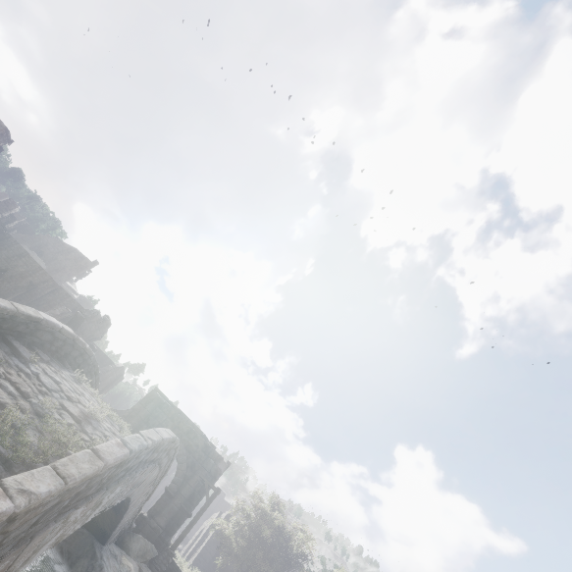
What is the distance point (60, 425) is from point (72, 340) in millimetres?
3440

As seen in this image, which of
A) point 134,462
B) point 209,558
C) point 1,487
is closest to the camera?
point 1,487

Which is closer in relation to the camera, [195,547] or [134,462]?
[134,462]

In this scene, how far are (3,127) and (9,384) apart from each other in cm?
3840

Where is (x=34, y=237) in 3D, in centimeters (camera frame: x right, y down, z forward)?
(-5310, -1001, 6441)

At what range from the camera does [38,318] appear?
6583 millimetres

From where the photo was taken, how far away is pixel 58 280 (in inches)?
2628

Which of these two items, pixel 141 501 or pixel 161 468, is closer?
pixel 161 468

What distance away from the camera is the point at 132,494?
24.9ft

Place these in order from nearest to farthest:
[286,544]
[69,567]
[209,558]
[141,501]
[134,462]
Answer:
[134,462]
[69,567]
[141,501]
[286,544]
[209,558]

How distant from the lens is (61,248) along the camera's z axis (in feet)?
223

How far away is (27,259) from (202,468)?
110 ft

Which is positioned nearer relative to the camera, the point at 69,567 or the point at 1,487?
the point at 1,487

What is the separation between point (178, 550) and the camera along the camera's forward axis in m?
36.7

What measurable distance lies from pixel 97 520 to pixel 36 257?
69307mm

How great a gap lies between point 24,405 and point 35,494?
2.61 metres

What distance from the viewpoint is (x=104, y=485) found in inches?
196

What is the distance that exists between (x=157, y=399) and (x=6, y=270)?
91.7ft

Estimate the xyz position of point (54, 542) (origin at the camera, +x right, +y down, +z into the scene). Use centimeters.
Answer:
(-355, 391, 456)

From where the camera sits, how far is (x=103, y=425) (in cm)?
643

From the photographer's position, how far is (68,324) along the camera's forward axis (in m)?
26.6

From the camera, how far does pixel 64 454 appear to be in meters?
4.58

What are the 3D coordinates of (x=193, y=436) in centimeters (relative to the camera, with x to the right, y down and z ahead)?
(-646, 1041, 2122)
